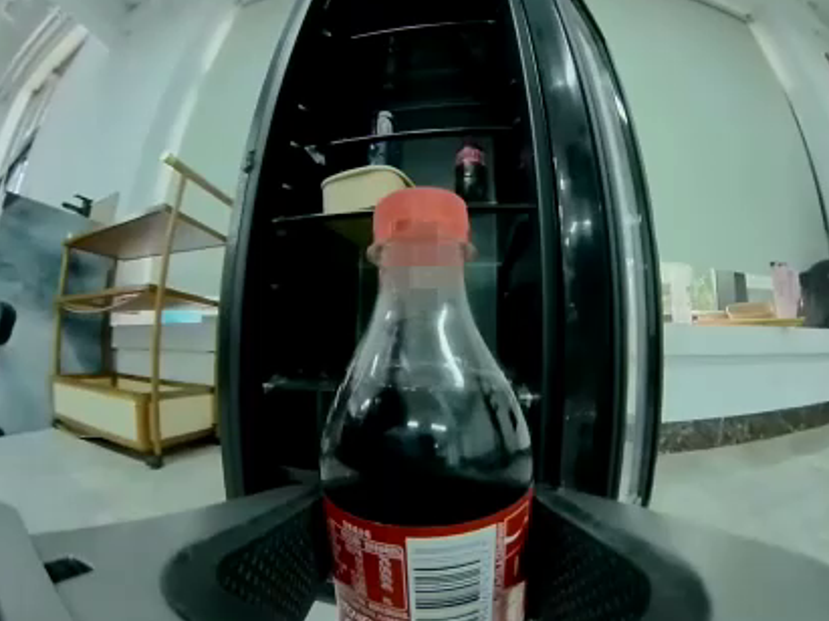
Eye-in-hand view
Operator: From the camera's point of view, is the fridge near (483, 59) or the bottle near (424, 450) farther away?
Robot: The fridge.
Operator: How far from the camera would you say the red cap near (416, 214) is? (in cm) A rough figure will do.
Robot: 7 centimetres.
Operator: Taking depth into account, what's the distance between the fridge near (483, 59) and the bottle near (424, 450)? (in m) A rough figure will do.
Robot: 0.77 metres.
